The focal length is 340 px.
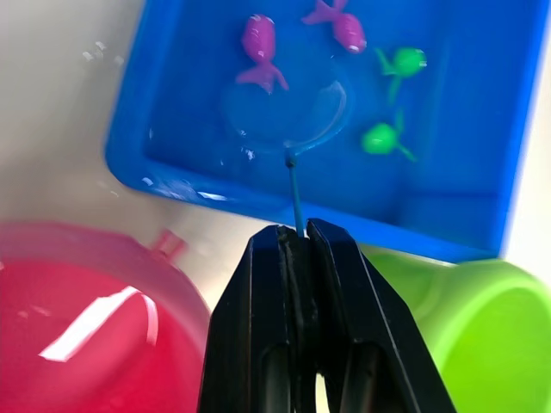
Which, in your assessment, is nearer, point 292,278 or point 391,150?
point 292,278

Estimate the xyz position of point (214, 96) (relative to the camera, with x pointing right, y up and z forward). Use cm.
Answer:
(-3.1, 5.4, 17.1)

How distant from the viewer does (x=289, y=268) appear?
7.1cm

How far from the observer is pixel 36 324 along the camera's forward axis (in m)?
0.148

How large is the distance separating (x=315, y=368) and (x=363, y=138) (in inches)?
6.56

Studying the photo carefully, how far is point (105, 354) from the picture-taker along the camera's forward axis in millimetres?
158

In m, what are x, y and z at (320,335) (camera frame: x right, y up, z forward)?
(0.008, -0.024, 0.062)

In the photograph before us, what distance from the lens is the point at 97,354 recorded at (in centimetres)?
15.7

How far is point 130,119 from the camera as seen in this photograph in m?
0.109

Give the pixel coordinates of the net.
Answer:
(289, 116)

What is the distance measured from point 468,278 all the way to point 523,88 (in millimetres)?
108

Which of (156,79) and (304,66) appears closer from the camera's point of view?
(156,79)

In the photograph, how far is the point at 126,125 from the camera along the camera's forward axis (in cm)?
10.9

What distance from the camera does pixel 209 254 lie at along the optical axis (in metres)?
0.170

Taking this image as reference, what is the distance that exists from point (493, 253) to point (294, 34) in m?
0.155

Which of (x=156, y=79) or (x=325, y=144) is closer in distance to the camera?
(x=156, y=79)

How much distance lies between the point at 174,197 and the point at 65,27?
0.336ft

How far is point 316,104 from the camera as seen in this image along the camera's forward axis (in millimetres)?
193
